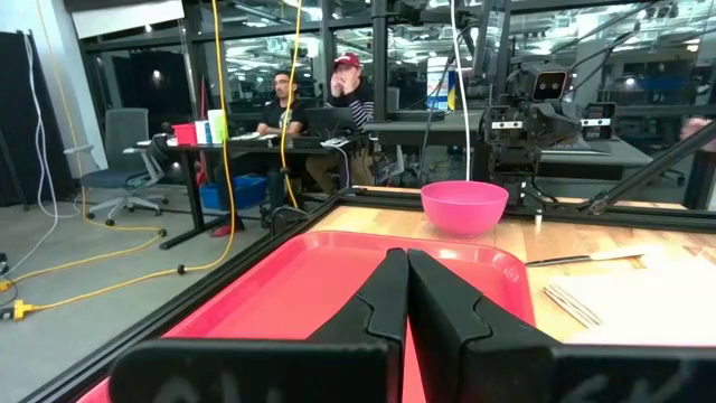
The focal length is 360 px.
* **the surface at (39, 288) camera range:** 7 ft
* **nearest to cam (the surface at (62, 302)|the surface at (125, 259)):** the surface at (62, 302)
* **depth order the surface at (690, 185) vs the surface at (102, 65) - farther:** the surface at (102, 65)
* **the surface at (73, 69) depth (from camera):** 13 ft
